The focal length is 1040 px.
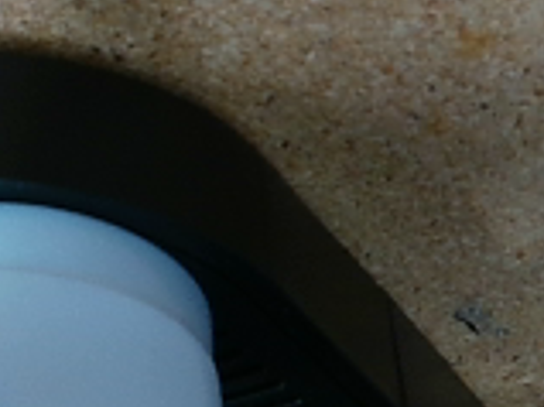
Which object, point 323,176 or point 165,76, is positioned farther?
point 323,176

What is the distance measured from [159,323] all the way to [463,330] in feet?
0.347

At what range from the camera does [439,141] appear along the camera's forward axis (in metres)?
0.187

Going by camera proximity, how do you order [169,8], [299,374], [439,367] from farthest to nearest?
[439,367] → [299,374] → [169,8]

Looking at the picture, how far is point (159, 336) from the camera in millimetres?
145

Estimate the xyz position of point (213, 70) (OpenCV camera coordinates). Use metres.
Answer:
(-0.009, -0.022, 0.170)

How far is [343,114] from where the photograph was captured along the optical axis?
180 mm

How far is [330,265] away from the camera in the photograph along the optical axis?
19.4cm

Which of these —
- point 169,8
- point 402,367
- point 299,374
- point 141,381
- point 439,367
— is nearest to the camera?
point 141,381

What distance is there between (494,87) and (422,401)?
6.8cm

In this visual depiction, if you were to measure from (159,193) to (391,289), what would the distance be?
80 millimetres

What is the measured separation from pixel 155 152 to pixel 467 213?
0.071 meters

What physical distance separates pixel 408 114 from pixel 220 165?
3.5 cm

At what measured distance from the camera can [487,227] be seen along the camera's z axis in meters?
0.207

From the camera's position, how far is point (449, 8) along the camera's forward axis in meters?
0.164

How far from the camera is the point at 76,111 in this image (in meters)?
0.156

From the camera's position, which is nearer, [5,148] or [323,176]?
[5,148]

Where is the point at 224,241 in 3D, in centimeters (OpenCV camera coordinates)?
(-0.7, 0.6, 15.8)

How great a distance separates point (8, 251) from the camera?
142 mm

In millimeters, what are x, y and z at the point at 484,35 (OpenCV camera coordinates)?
(33, -27, 169)

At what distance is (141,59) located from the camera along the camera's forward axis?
0.548 ft

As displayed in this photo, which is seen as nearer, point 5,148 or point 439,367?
point 5,148

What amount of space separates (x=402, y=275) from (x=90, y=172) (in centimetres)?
8.8
